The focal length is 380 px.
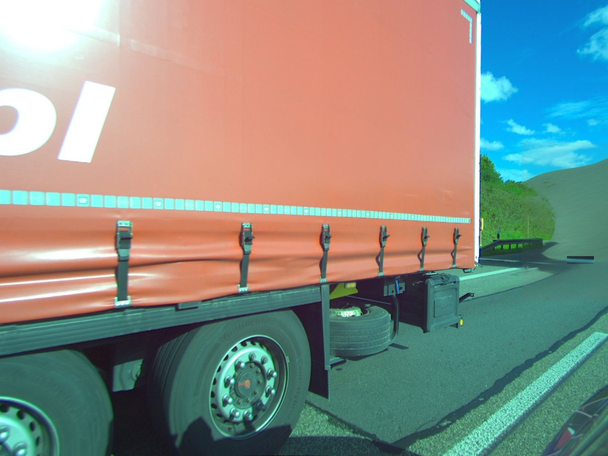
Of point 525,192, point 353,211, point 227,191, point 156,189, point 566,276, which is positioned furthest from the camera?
point 525,192

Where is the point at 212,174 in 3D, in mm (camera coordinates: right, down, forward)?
(-597, -332, 2422)

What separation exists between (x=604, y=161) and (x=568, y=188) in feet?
4.31

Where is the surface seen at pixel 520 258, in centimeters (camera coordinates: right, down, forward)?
(974, 132, 1765)

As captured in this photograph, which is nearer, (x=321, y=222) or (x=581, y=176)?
(x=321, y=222)

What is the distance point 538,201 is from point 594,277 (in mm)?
4024

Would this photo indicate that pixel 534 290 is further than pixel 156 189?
Yes

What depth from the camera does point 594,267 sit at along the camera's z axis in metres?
14.3

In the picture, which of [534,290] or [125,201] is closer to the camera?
[125,201]

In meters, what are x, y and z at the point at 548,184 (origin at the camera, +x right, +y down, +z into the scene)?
(8.81, -1.52, 14.14)

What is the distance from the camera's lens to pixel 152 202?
7.13 ft

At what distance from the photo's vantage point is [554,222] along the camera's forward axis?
13968 mm

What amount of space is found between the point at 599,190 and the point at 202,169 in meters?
17.1

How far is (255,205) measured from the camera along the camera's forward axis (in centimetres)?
272

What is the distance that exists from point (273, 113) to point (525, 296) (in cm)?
784

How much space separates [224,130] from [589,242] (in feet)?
49.3

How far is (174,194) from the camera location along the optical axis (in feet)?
7.37

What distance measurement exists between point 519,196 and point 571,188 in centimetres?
3731

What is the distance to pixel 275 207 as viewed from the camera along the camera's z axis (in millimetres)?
2867

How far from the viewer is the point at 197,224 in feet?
7.67

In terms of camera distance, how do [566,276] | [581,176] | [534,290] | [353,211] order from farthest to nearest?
[581,176], [566,276], [534,290], [353,211]

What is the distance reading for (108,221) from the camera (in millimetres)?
1999

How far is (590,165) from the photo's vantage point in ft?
44.3
